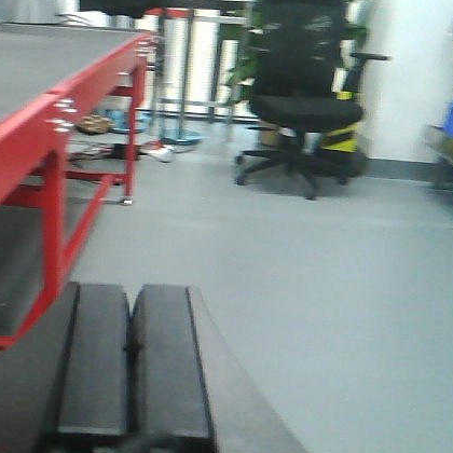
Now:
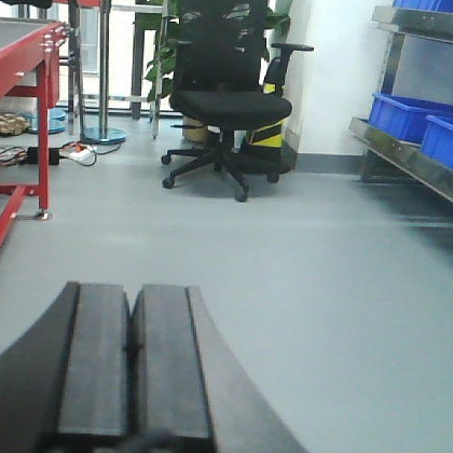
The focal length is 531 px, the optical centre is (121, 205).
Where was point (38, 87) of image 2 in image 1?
[133, 88]
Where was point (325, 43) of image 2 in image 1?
[402, 54]
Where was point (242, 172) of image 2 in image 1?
[312, 173]
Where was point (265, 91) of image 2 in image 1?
[341, 97]
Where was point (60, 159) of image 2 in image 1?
[141, 155]
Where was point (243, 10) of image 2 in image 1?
[323, 21]
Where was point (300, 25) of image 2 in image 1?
[378, 36]
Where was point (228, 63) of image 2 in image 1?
[304, 70]
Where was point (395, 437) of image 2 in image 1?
[433, 397]
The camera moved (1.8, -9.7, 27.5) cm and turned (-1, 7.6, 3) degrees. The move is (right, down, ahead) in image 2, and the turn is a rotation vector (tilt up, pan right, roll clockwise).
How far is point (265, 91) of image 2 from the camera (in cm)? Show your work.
Same point in image 1: (341, 97)
Lens distortion: small
Corrected for the turn = (341, 97) rotated by (1, -7.6, -3) degrees = (257, 83)
Disparity in x = 257 - 265 = -8 px, too small to triangulate
Depth by eye ≈ 294.6 cm
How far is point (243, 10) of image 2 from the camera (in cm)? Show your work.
Same point in image 1: (323, 21)
Lens distortion: small
Corrected for the turn = (323, 21) rotated by (1, -7.6, -3) degrees = (237, 10)
Disparity in x = 237 - 243 = -6 px, too small to triangulate
Depth by eye ≈ 274.8 cm
